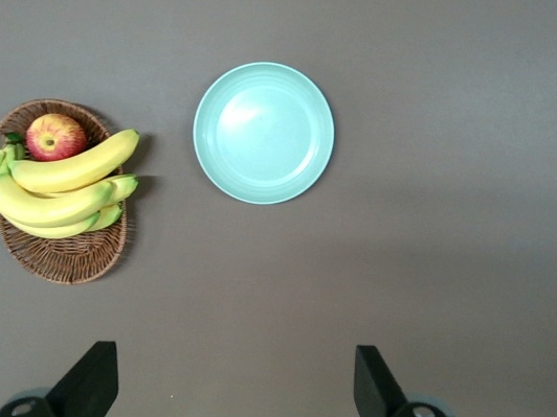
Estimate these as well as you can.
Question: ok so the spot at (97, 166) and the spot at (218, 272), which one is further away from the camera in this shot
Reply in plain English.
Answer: Farther: the spot at (218, 272)

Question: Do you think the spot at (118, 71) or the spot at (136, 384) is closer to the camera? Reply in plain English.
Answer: The spot at (118, 71) is in front.

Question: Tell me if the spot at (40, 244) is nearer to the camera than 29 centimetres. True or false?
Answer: false

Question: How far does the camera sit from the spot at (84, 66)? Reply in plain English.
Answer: About 58.4 centimetres from the camera.

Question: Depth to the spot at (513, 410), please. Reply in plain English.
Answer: It's roughly 66.8 centimetres from the lens.

